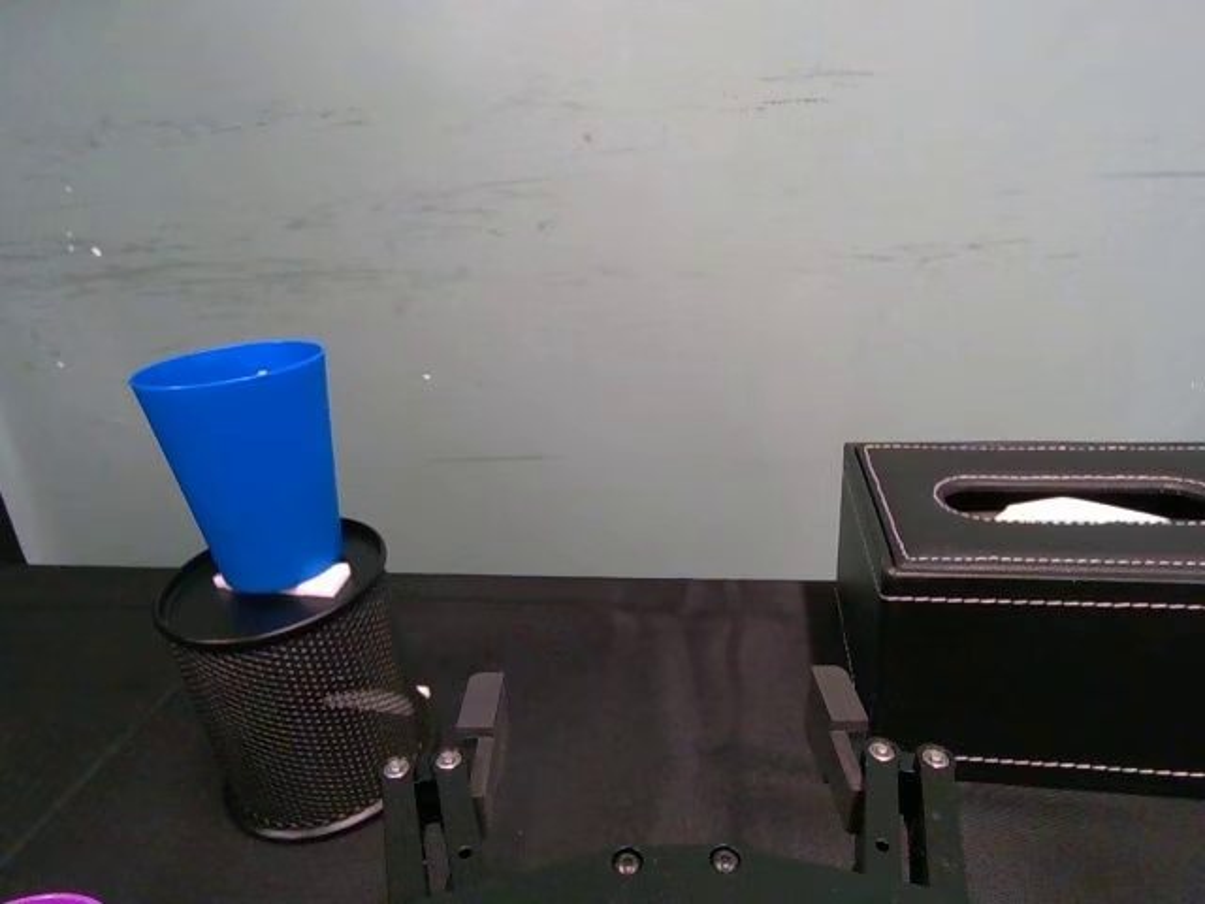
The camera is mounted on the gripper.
Operator: Could you tell me how long the blue cup @ 240,413 is in the real world (centimeters)? Digits only.
Robot: 9.2
Operator: How far is the blue cup @ 240,413 from where the picture was taken (centimeters)? Digits only.
Robot: 23.3
Operator: Not the pixel distance, the real one: how far is the tissue box @ 1036,648 from the blue cup @ 240,413 (centimeters)? Digits only.
Robot: 28.6
